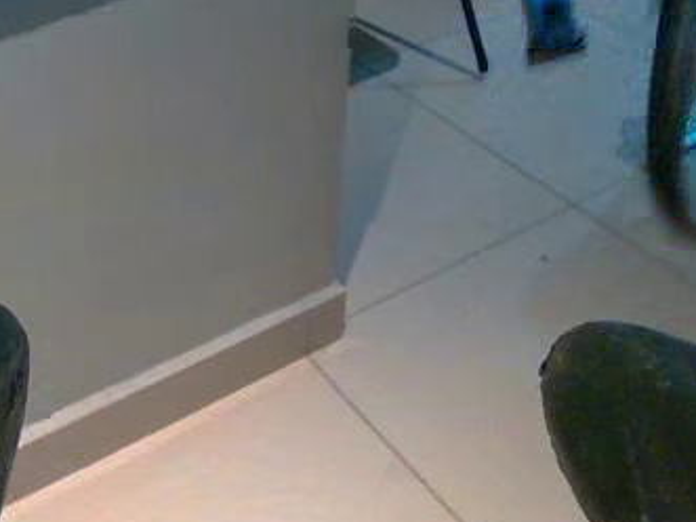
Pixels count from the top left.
the spot at pixel (141,339) or the spot at pixel (5,49) nearer camera = spot at pixel (5,49)
nearer to lens (the spot at pixel (169,464) / the spot at pixel (7,19)) = spot at pixel (7,19)
est. distance the spot at pixel (169,464) to the spot at pixel (5,49) (inches) = 22.2
the spot at pixel (194,283) vs the spot at pixel (564,350) farther = spot at pixel (194,283)
dist the spot at pixel (297,135) to the spot at pixel (564,350) (inches) = 31.3
the spot at pixel (7,19) ↔ the spot at pixel (141,339) distance (inches) = 16.2
depth at the spot at pixel (297,135) (inches) = 34.7
